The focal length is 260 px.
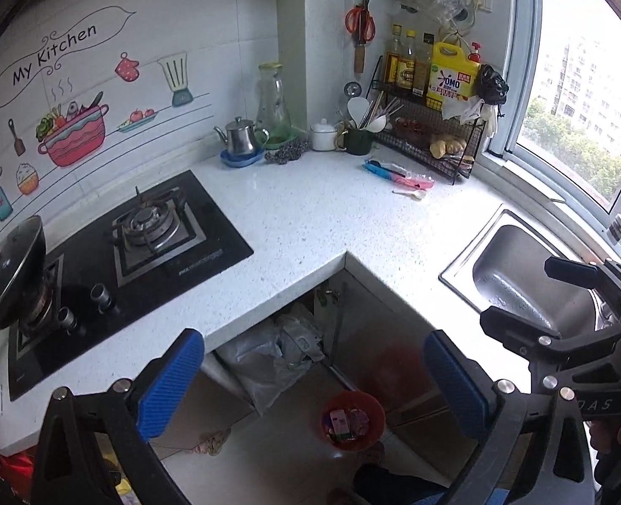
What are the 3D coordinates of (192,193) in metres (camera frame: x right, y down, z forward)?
(-0.302, -0.150, 0.600)

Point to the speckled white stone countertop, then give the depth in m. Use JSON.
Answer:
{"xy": [308, 224], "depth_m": 0.522}

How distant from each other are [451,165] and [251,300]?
2.062 ft

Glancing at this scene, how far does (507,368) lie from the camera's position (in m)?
0.294

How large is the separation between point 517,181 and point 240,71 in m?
0.910

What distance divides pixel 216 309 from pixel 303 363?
0.673 meters

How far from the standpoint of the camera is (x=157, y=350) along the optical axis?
1.098ft

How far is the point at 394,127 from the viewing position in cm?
76.9

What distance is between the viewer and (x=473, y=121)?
20.77 inches

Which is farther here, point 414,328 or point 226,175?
point 226,175

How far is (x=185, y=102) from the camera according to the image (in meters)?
0.596

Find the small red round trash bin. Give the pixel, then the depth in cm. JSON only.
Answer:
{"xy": [353, 421], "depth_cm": 85.7}

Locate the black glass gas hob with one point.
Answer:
(138, 262)

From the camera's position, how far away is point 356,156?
73.1cm

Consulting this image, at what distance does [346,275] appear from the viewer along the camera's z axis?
0.525 meters

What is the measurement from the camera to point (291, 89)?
0.715 metres

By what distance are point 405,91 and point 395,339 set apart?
72.6cm

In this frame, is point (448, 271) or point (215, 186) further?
point (215, 186)

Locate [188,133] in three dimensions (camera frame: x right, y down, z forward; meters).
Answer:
(-0.371, -0.363, 0.663)

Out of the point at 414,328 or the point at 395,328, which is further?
the point at 395,328
